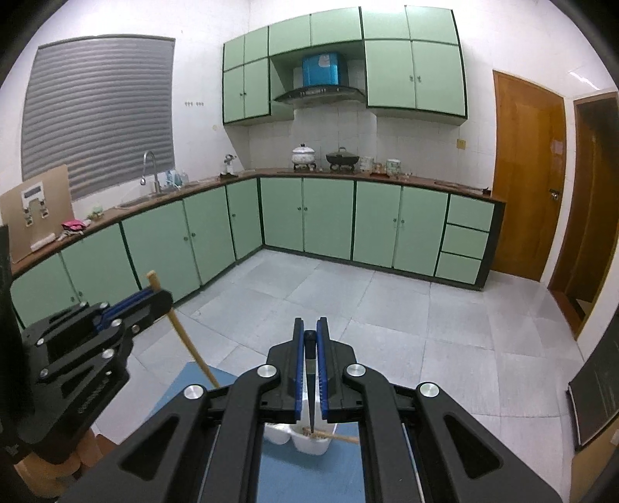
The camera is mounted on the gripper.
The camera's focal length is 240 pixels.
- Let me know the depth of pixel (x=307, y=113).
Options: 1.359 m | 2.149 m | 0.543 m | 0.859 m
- 2.149 m
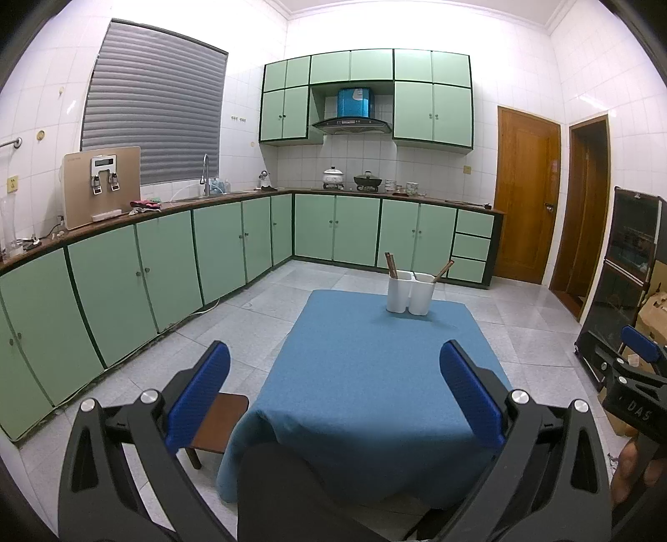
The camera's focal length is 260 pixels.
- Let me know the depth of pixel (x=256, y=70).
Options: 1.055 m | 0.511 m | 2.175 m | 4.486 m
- 2.175 m
